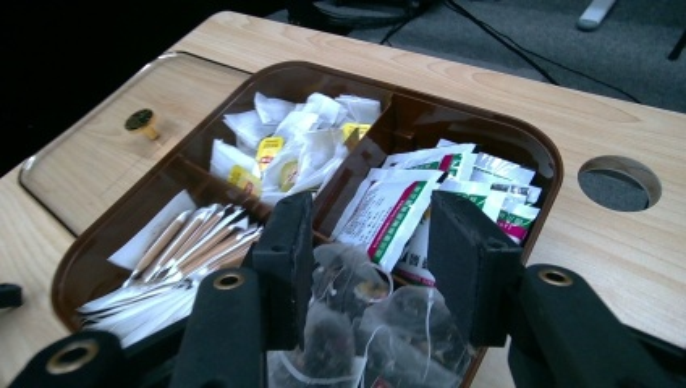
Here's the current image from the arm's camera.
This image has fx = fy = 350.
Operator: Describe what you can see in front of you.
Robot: A brown tray divided into compartments sits on a light wood-look table, holding paper sachets, wrapped thin sticks, white packets with yellow labels and some translucent bags. Black gripper fingers reach in from the bottom of the view. Beyond the table there is a grey floor with dark cables on it.
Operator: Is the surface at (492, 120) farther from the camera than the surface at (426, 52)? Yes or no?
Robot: No
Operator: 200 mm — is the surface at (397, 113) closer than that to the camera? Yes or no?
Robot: No
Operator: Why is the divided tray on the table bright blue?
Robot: The divided tray is actually brown, not bright blue.
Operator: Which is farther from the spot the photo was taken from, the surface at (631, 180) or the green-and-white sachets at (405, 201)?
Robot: The surface at (631, 180).
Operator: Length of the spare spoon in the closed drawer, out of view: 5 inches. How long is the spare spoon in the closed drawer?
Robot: 5 inches
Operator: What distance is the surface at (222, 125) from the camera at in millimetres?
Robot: 297 mm from the camera.
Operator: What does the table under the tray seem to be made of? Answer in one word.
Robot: Wood
